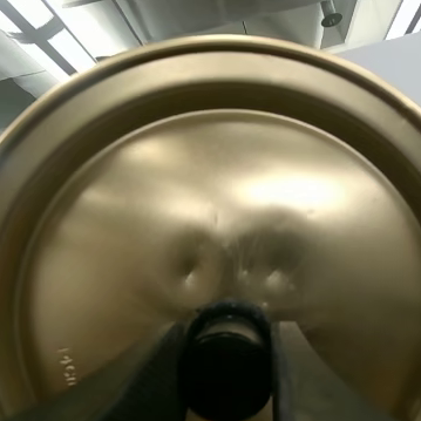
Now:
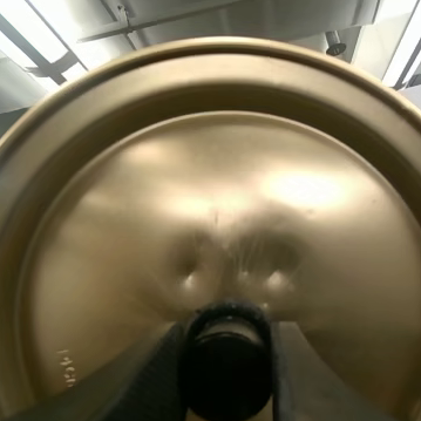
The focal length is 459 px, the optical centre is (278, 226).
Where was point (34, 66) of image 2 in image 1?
[18, 31]
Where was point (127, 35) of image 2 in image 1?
[115, 0]
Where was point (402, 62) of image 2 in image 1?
[399, 33]
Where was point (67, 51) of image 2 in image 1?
[53, 16]
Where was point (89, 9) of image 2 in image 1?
out of view
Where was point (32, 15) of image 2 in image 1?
out of view
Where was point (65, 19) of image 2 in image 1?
out of view
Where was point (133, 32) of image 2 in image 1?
out of view
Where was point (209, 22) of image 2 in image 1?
out of view
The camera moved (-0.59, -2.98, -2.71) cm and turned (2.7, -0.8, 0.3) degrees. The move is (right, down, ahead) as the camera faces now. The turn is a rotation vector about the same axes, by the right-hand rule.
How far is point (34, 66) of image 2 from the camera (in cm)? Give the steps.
Same point in image 1: (18, 31)
Lens distortion: small
Without the rotation = (18, 31) rotated by (-2.7, 0.8, -0.3) degrees = (30, 59)
Shift in y = 59 - 66 = -7 px, too small to triangulate
Depth by eye ≈ 238.8 cm
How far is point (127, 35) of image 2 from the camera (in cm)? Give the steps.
Same point in image 1: (115, 0)
Lens distortion: small
Without the rotation = (115, 0) rotated by (-2.7, 0.8, -0.3) degrees = (125, 28)
Shift in y = 28 - 35 = -7 px, too small to triangulate
Depth by eye ≈ 257.0 cm
